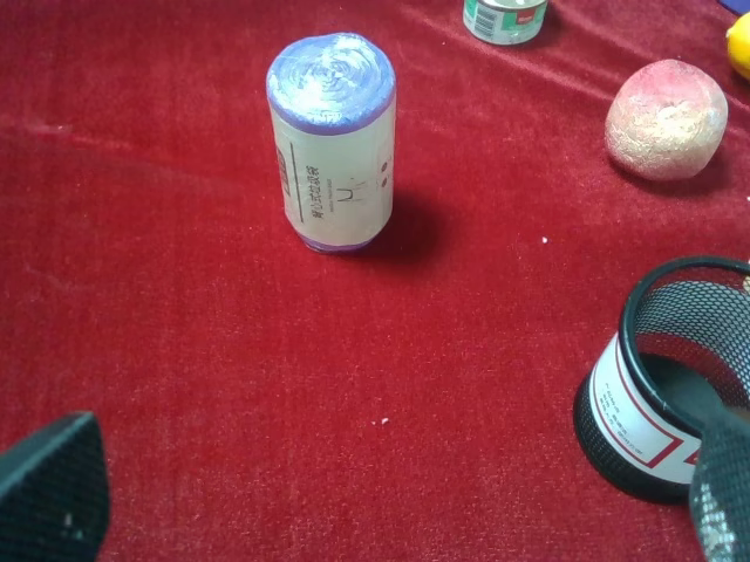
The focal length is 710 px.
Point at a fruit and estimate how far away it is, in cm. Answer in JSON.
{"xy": [666, 117], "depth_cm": 42.9}
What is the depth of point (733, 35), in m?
0.50
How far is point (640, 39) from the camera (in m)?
0.55
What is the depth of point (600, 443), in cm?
35.7
